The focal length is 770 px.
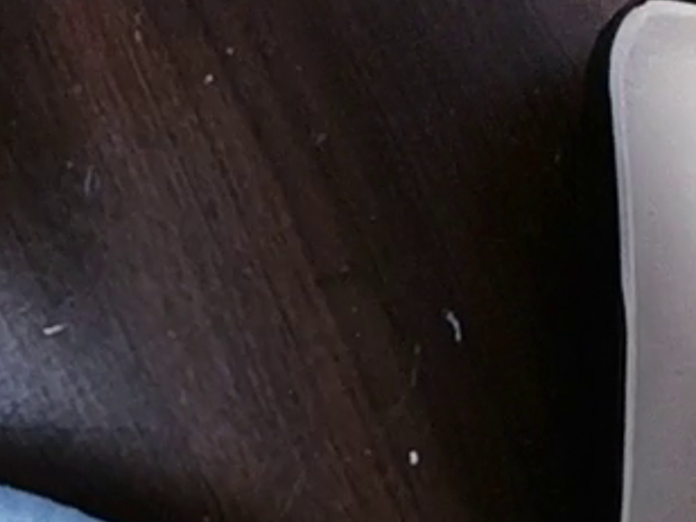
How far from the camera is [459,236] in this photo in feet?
0.436

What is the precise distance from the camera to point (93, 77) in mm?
124

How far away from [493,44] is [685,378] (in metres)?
0.072

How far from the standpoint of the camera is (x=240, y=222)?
12.5 centimetres

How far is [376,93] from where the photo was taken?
5.26 inches

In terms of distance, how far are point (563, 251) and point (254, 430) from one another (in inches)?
2.51

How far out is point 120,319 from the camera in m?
0.119

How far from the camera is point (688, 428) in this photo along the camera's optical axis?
13.4 cm

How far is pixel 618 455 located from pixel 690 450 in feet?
0.109

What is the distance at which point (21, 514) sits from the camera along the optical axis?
0.283ft

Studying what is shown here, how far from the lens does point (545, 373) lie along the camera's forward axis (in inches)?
5.22

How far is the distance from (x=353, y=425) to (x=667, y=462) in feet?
0.200

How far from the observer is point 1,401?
0.372 feet

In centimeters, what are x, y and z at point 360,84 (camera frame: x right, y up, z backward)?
(0.3, 3.1, -13.3)

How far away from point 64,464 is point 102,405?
0.012 metres

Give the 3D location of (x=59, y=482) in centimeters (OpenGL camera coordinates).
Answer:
(-4.6, -3.5, -11.3)

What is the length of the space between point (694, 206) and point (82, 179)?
110 mm

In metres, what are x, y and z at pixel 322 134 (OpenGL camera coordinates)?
(-0.004, 0.022, -0.131)
